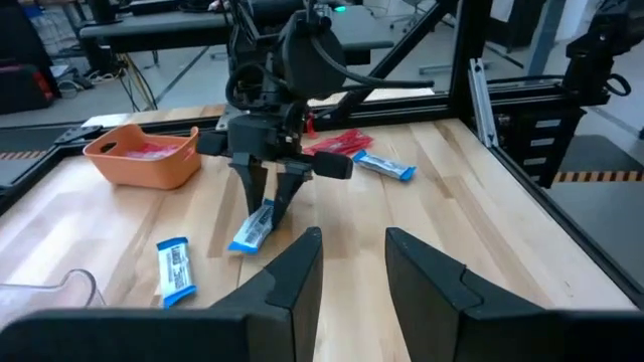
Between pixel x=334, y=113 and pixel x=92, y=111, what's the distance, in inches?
about 132.3 in
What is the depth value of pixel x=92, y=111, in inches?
about 120.4 in
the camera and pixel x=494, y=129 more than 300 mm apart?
yes
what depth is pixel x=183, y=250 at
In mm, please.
about 365 mm
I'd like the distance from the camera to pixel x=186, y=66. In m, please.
about 3.416 m
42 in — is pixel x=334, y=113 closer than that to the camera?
yes
